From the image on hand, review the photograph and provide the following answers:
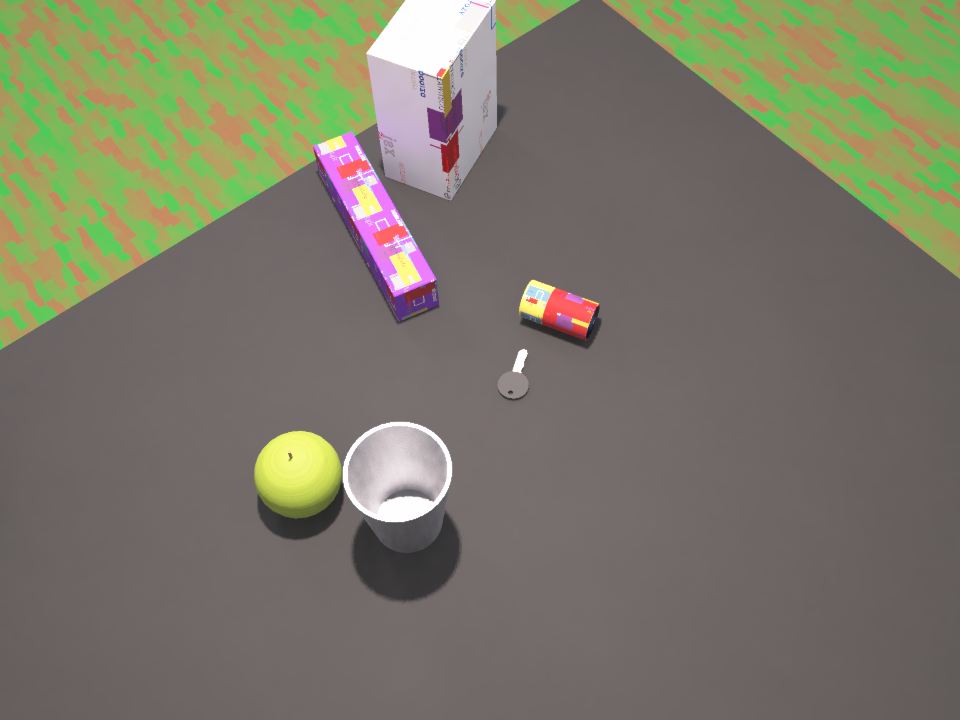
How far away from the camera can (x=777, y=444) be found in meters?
0.849

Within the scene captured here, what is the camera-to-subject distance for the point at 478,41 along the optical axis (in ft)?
2.924

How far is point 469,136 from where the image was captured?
3.152ft

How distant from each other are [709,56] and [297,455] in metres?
1.617

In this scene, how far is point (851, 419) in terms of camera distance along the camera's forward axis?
2.817 feet

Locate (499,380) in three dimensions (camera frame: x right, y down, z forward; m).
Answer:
(0.016, 0.017, 0.880)

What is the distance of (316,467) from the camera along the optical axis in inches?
30.95

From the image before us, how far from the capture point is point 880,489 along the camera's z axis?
0.827 meters

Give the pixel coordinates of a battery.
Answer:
(559, 310)

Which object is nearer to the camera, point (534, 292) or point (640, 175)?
point (534, 292)

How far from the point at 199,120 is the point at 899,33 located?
141.2 cm

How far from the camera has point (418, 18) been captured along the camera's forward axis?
882 millimetres

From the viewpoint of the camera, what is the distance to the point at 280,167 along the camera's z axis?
200.7 cm

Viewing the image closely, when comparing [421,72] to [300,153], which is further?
[300,153]

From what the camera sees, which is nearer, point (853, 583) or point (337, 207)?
point (853, 583)

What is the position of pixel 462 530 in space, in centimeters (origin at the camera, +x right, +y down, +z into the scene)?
(-1.4, 13.2, 81.8)

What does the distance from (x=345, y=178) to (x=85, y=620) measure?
426 mm

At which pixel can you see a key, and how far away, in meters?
(514, 380), 0.880 meters

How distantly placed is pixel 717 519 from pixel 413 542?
0.771 feet
